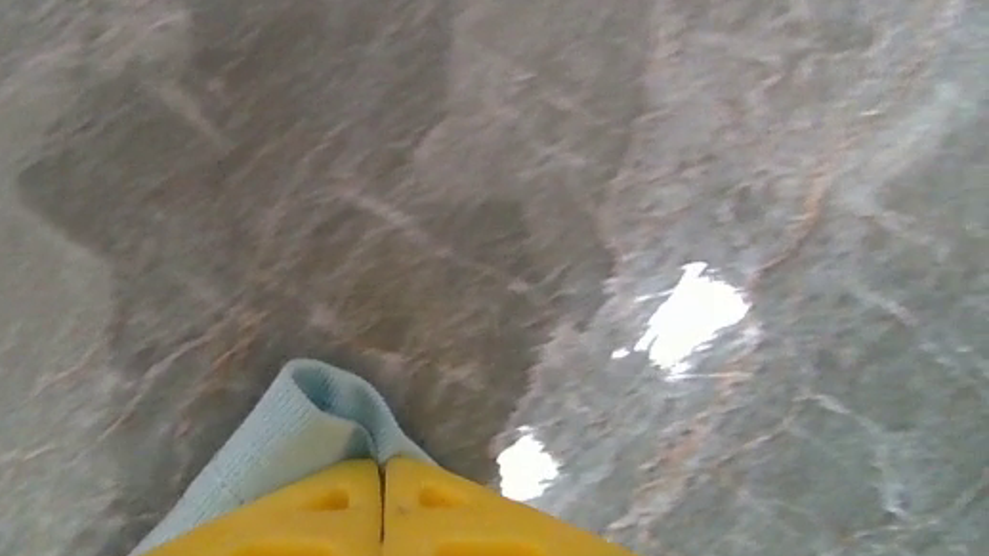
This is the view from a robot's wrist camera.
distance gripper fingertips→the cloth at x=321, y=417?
1.4 centimeters
